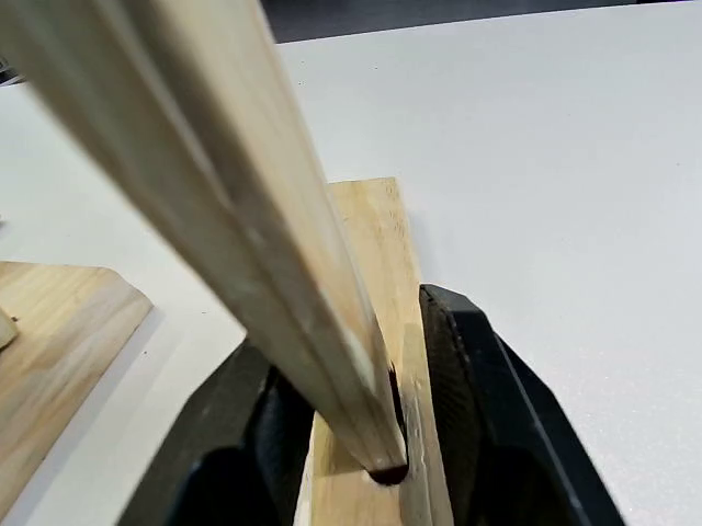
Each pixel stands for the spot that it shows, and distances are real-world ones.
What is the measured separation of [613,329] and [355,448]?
101 mm

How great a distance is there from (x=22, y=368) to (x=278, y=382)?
11.9 cm

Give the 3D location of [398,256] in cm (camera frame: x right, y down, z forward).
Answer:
(1.3, -0.9, 13.5)

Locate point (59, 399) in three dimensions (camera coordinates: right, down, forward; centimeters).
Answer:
(-11.3, 4.5, 12.3)

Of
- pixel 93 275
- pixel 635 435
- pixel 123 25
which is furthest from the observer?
pixel 93 275

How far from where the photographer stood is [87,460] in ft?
0.374

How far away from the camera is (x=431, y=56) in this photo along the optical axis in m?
0.304

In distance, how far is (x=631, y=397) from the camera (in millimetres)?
103

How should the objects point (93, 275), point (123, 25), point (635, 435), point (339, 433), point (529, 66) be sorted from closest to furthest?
point (123, 25)
point (339, 433)
point (635, 435)
point (93, 275)
point (529, 66)

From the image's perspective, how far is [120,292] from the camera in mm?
143

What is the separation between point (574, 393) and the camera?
0.347 ft

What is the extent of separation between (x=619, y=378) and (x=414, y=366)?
0.215ft

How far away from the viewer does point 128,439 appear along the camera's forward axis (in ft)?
0.382

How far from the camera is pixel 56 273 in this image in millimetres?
146

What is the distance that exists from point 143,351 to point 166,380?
0.021 metres

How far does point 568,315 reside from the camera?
12.3cm

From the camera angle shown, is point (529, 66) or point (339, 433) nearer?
point (339, 433)

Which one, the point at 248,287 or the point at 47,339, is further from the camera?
the point at 47,339

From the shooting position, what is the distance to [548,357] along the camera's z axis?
114 millimetres

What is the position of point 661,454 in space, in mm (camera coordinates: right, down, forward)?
(83, 49, 91)

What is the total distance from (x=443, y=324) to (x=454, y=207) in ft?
0.359

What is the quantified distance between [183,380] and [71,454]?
0.042 metres

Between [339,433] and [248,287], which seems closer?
[248,287]
